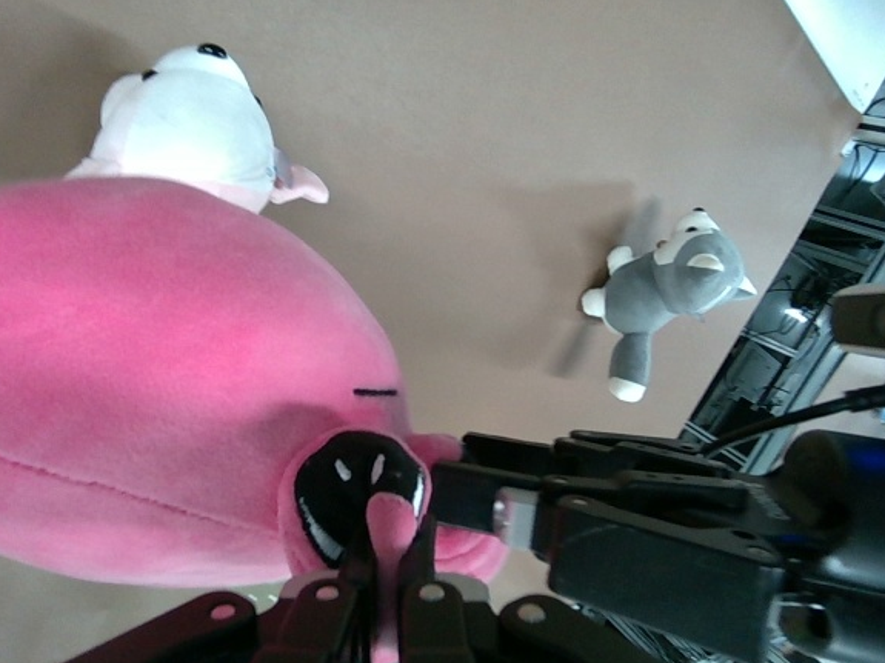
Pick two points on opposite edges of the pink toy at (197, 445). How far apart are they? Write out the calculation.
True size ≈ 12.6 cm
Opposite edges: (197, 189), (197, 585)
Size in the image = 585 − 189 = 396 px
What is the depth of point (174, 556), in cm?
17.3
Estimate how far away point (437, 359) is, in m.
0.74
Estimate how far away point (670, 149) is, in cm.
80.9
